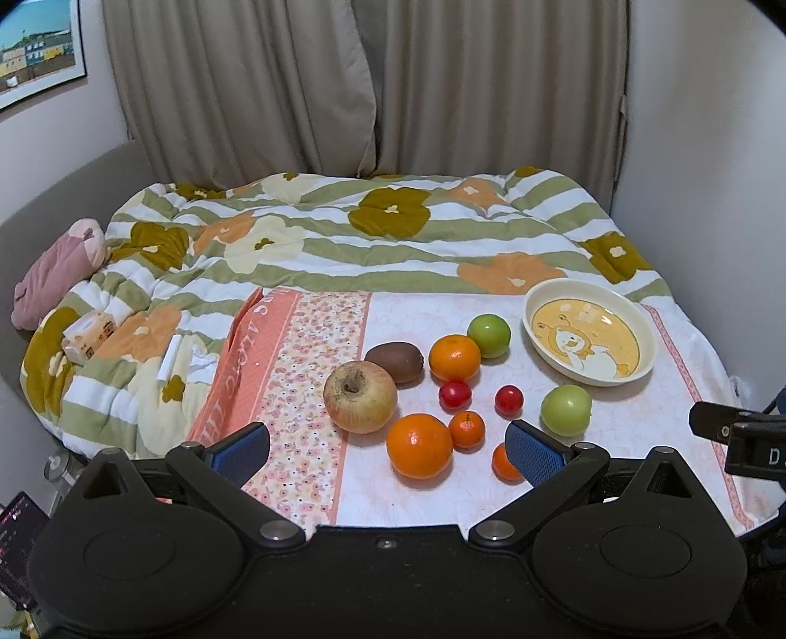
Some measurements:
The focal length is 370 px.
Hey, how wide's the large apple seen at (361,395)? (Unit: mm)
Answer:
70 mm
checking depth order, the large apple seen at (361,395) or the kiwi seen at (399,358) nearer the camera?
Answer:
the large apple
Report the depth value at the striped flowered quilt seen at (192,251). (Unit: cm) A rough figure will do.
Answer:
104 cm
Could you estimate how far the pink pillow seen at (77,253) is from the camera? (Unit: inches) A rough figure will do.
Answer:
30 in
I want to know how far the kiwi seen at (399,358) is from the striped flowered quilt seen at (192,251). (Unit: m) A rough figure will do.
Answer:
0.95 m
